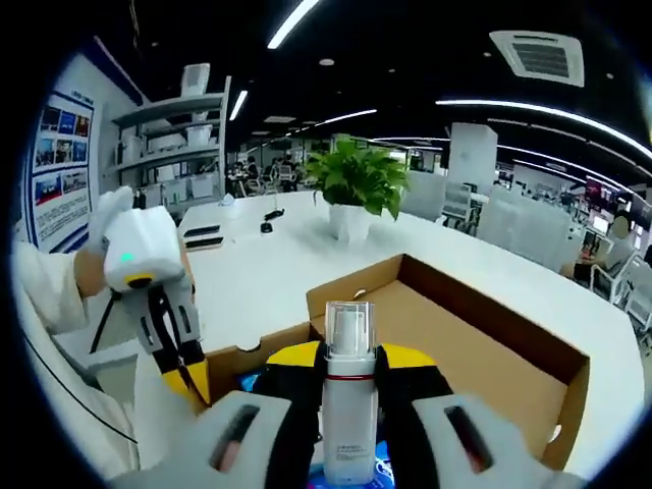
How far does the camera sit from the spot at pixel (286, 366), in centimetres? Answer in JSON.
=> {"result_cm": 7.7}
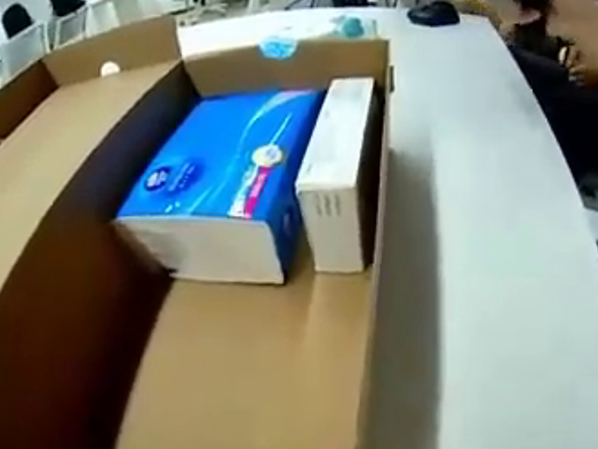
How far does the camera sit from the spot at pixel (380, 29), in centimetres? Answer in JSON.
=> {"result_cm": 55.1}
